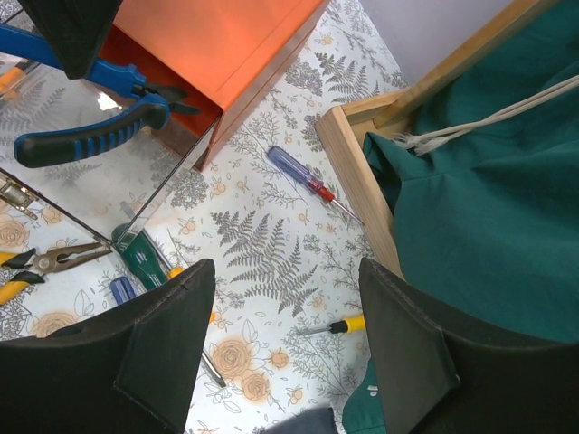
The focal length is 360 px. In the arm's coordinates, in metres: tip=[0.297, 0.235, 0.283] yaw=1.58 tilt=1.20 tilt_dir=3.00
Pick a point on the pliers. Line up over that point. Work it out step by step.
Pliers: at (34, 266)
Going straight down, the gripper lands at: (201, 305)
Offset right in the image ≈ -0.159 m
Offset up in the image ≈ 0.031 m
Image right, in the arm's axes = (cos(yaw), sin(yaw)) = (cos(1.58), sin(1.58)) = (-0.009, 1.000)
Image up, in the arm's axes = (-sin(yaw), cos(yaw)) = (-1.000, -0.009)
Move = offset right * image right + offset up * image up = -0.159 * (-0.009, 1.000) + 0.031 * (-1.000, -0.009) = (-0.030, -0.159) m
Goal = tip + move = (0.297, 0.235) + (-0.030, -0.159) = (0.267, 0.076) m
Length of the move = sqrt((-0.030)^2 + (-0.159)^2) = 0.162 m
Lined up before moving (within 0.02 m)? 0.162 >= 0.02, so no
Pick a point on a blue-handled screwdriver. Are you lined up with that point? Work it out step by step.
Blue-handled screwdriver: at (278, 155)
Going straight down, the gripper lands at: (201, 305)
Offset right in the image ≈ 0.079 m
Offset up in the image ≈ 0.184 m
Image right, in the arm's axes = (cos(yaw), sin(yaw)) = (cos(1.58), sin(1.58)) = (-0.009, 1.000)
Image up, in the arm's axes = (-sin(yaw), cos(yaw)) = (-1.000, -0.009)
Move = offset right * image right + offset up * image up = 0.079 * (-0.009, 1.000) + 0.184 * (-1.000, -0.009) = (-0.185, 0.077) m
Goal = tip + move = (0.297, 0.235) + (-0.185, 0.077) = (0.112, 0.312) m
Length of the move = sqrt((-0.185)^2 + 0.077^2) = 0.200 m
Lined up (within 0.02 m)? 0.200 >= 0.02, so no
